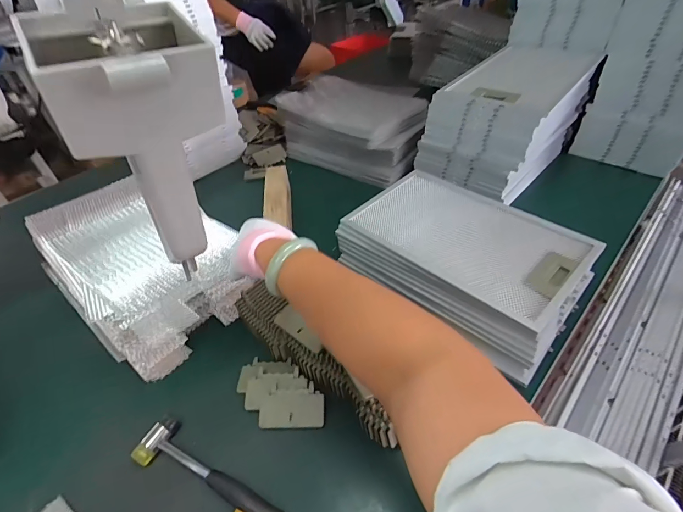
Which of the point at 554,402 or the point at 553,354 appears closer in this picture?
the point at 553,354

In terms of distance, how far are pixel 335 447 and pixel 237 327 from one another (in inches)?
9.88

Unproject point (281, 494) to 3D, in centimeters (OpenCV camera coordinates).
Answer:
(-7.0, 27.8, 44.4)

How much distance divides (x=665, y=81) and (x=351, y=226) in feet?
2.08

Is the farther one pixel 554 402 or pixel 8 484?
pixel 554 402

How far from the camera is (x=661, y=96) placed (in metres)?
0.70

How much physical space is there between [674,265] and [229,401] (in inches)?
35.98

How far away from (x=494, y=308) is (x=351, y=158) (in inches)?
21.91

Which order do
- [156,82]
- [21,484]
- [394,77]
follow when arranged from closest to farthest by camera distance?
[156,82]
[21,484]
[394,77]

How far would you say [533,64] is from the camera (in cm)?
76.0

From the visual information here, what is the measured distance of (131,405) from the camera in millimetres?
539

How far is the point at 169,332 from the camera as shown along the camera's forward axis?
550mm

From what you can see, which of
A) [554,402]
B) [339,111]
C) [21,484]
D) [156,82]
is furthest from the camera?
[339,111]

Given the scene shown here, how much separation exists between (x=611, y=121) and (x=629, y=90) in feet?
0.22

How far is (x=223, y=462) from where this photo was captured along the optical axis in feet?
1.54

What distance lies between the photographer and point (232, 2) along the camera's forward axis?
1507 mm

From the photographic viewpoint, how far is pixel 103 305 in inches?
19.20

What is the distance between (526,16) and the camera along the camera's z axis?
2.712 feet

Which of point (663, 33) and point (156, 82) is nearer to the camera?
point (156, 82)

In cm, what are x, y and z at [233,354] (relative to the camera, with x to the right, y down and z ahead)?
(-16.7, 15.1, 58.7)

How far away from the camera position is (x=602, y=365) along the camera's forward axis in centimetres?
67.2

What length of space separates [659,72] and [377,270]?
0.65 m

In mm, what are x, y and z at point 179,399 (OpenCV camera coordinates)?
(-230, 204, 541)
